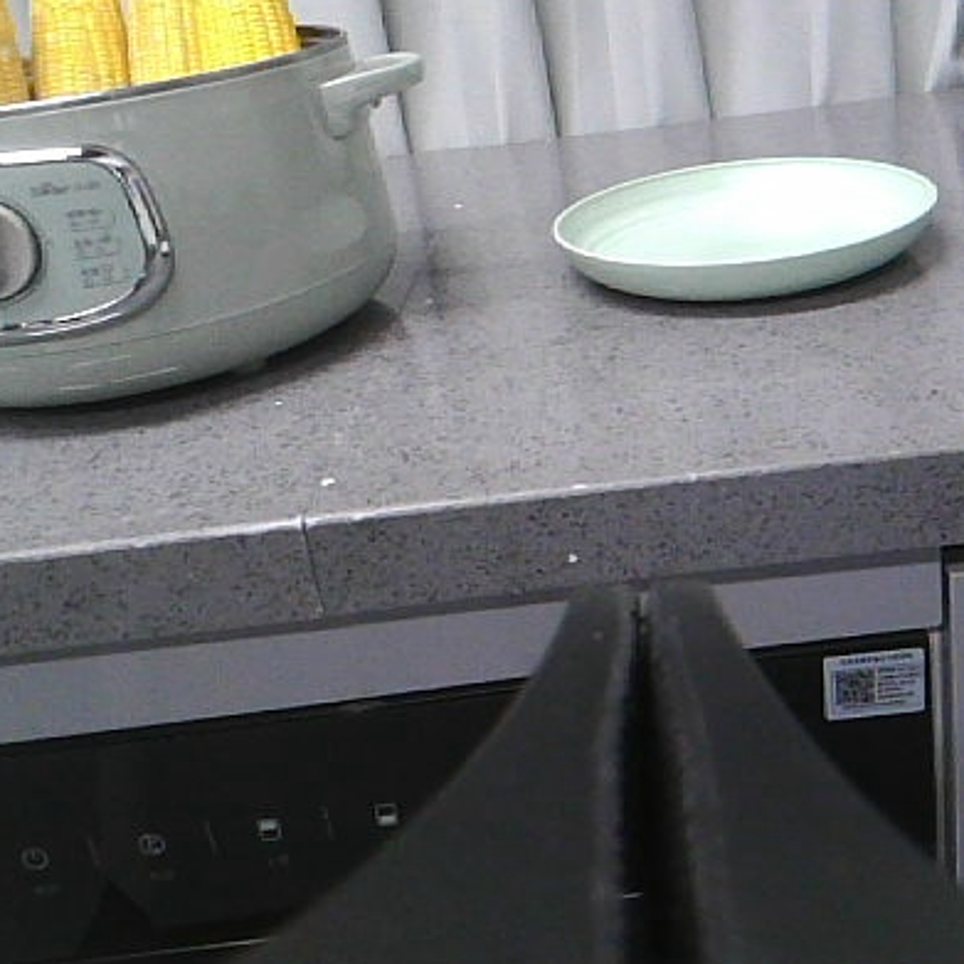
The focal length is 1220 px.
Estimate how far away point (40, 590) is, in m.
0.434
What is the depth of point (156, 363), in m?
0.520
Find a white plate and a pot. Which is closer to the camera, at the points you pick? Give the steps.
White plate: pixel (782, 223), depth ≈ 67.5 cm
Pot: pixel (131, 240), depth ≈ 49.3 cm
Depths: 49.3 < 67.5
Closer: pot
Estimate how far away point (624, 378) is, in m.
0.516
